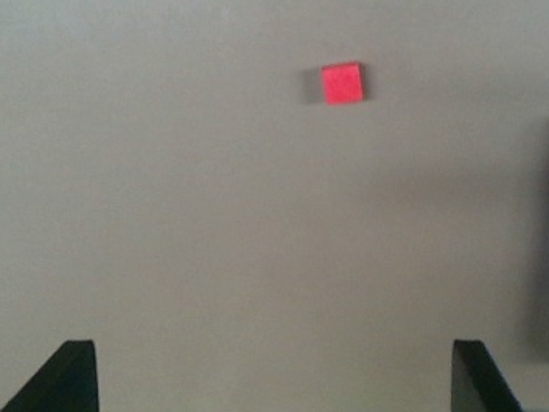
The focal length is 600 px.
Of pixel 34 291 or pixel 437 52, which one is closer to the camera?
pixel 437 52

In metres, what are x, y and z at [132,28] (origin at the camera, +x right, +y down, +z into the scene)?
(-0.139, -0.175, 0.590)

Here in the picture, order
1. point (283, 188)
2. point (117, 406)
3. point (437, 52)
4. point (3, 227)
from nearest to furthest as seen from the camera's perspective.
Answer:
point (437, 52)
point (283, 188)
point (3, 227)
point (117, 406)

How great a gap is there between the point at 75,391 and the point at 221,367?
0.564 m

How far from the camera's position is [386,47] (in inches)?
22.71

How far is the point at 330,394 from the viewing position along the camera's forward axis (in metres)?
0.691

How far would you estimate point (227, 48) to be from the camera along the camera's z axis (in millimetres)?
589

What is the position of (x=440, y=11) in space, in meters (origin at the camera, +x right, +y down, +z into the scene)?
(0.162, -0.189, 0.563)

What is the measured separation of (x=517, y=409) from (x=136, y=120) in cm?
54.8

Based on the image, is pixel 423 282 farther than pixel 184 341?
No

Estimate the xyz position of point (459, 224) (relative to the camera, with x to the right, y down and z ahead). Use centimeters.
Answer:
(19.3, 1.9, 61.9)

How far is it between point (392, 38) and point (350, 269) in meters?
0.244

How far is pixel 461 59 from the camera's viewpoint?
57.4 centimetres

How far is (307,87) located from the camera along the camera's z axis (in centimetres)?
59.4

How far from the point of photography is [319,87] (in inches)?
23.31

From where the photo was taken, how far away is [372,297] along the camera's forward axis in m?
0.652

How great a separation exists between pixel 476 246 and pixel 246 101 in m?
0.282

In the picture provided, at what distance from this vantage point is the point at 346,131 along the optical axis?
602mm

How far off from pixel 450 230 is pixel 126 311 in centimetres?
36.0

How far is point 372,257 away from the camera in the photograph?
0.638 meters

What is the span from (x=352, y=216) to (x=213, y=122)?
172mm

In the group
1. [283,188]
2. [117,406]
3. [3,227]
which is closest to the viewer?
[283,188]
